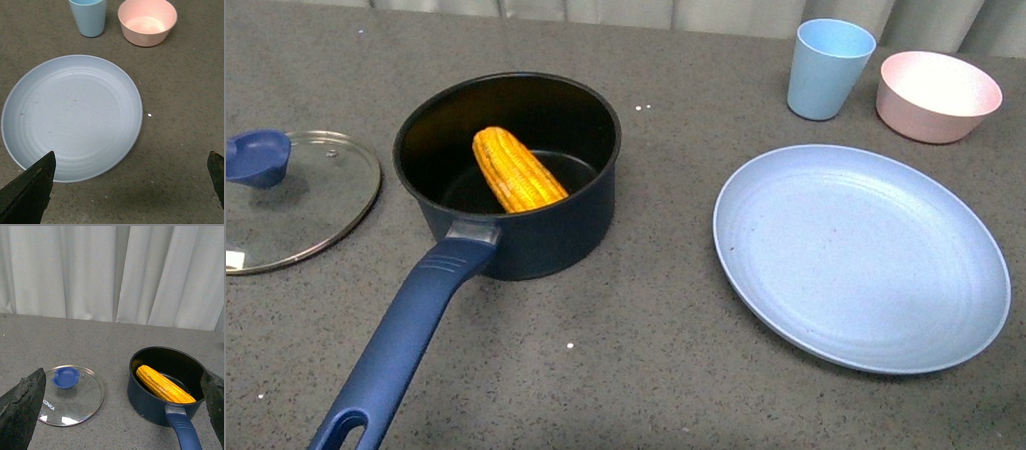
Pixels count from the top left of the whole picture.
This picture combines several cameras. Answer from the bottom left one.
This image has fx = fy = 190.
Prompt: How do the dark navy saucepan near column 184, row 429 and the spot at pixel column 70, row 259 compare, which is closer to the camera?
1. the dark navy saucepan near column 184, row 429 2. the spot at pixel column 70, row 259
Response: 1. the dark navy saucepan near column 184, row 429

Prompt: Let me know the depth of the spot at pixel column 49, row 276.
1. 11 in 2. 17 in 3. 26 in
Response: 3. 26 in

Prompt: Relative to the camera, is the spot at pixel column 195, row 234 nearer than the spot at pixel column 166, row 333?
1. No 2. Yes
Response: 2. Yes

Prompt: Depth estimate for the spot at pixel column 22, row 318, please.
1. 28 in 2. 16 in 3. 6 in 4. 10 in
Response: 1. 28 in

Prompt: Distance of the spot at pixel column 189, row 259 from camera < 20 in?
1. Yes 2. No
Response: 2. No

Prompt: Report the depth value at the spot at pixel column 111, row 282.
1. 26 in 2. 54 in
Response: 1. 26 in

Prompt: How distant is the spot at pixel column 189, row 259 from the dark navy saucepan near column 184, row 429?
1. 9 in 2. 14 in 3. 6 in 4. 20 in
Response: 4. 20 in

